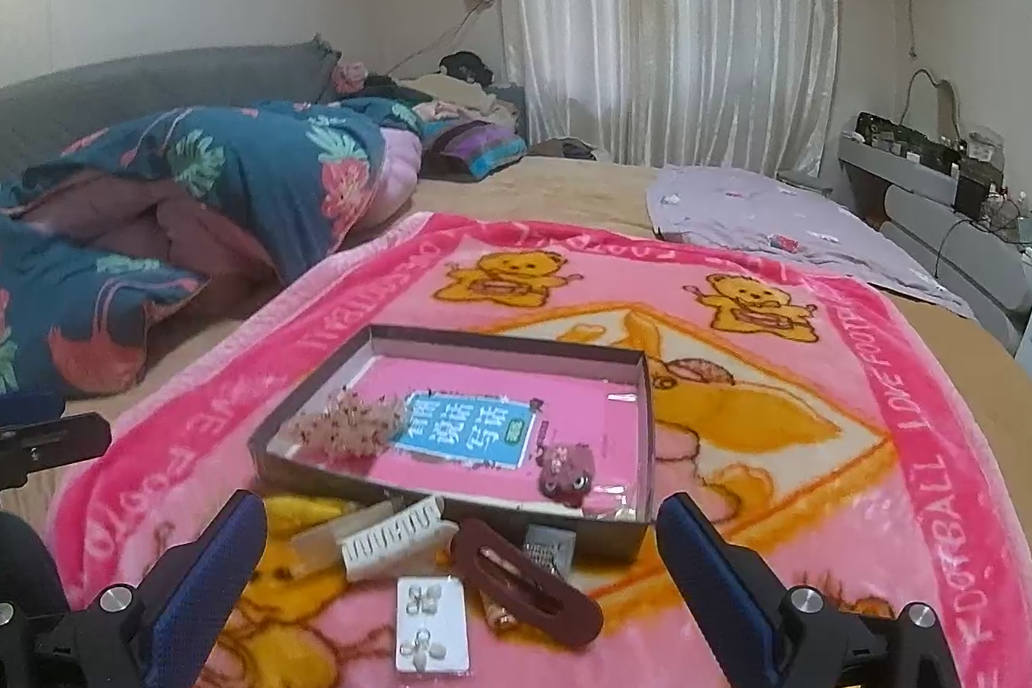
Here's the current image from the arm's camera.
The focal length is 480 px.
Question: If the fluffy pink hair clip located at (355, 427) were pushed to the left in the image, would it end up nearer the photo's centre?
Answer: no

Question: After turning the picture upside down, would the fluffy pink hair clip located at (355, 427) end up nearer the top edge than the brown hair clip located at (498, 568)?
Answer: no

